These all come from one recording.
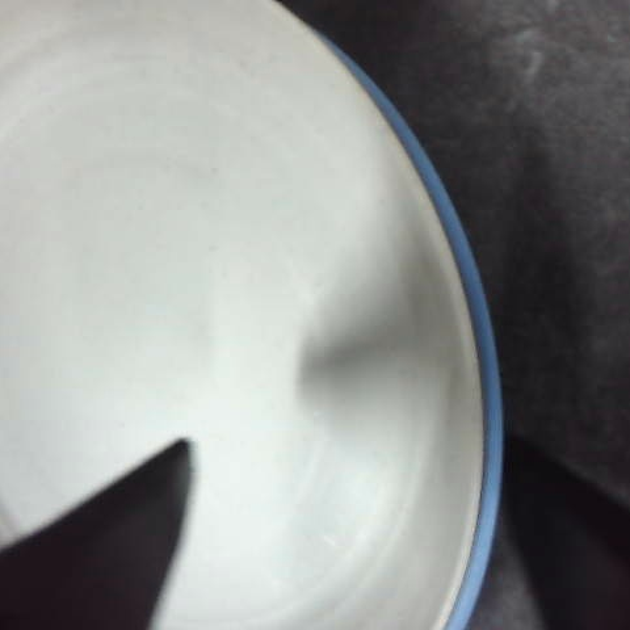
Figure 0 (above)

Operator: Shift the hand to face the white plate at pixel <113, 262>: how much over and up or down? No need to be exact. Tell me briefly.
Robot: Needs 7 centimeters left and 2 centimeters up to point at the white plate at pixel <113, 262>.
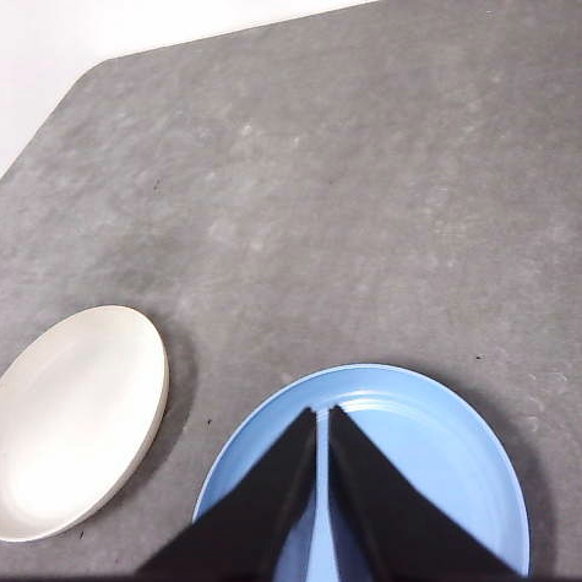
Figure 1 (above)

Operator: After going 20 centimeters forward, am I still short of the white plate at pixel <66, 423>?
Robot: Yes
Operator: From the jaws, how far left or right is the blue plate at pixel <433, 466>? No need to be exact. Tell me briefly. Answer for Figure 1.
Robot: Just about 7 centimeters right.
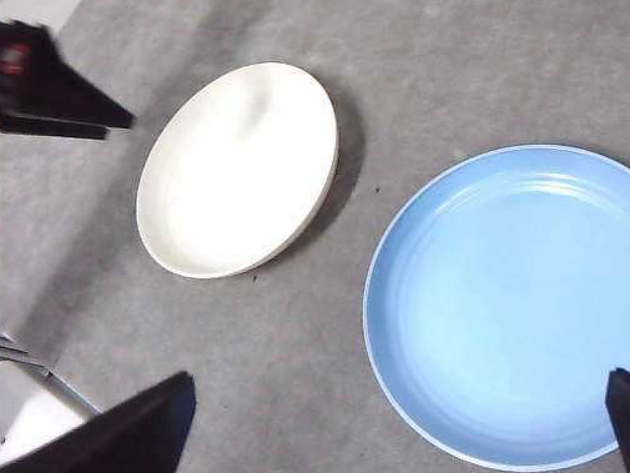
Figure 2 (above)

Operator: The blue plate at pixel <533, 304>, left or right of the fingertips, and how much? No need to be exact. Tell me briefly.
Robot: It's 8 centimeters right.
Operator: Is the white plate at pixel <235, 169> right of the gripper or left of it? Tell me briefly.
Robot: Going by the photo, left.
